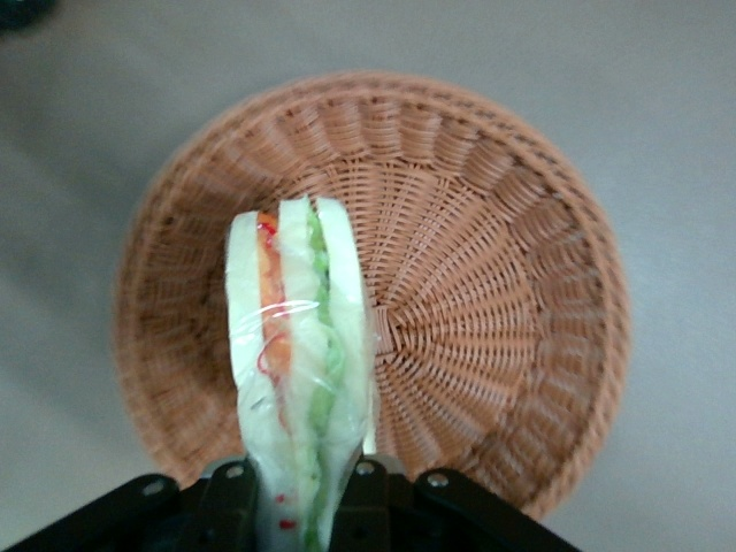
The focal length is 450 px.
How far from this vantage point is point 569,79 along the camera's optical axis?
0.28 metres

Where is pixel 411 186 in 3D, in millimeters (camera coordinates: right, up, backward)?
(25, 59, -277)

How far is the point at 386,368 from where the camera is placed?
29.4 cm

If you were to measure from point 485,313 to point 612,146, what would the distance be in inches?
5.19

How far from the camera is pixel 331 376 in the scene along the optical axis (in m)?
0.12

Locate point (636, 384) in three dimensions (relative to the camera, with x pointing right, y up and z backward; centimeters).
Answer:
(18.2, -7.0, -30.3)

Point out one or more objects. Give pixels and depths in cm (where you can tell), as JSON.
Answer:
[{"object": "reddish-brown wicker basket", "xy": [495, 277], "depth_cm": 28.1}, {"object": "clear-wrapped sandwich", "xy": [300, 358]}]

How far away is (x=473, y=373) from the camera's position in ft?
0.95

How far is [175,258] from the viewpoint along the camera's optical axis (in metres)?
0.27

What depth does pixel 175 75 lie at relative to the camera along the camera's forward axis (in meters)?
0.29

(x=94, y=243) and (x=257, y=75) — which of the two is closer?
(x=257, y=75)

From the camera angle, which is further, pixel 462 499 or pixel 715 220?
pixel 715 220

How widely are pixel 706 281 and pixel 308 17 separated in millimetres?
307

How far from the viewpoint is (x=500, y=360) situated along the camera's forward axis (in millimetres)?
289

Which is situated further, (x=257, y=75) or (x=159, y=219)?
(x=257, y=75)

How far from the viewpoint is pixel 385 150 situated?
0.872ft

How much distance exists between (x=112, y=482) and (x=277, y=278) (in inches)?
11.94

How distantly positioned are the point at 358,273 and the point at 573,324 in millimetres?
180
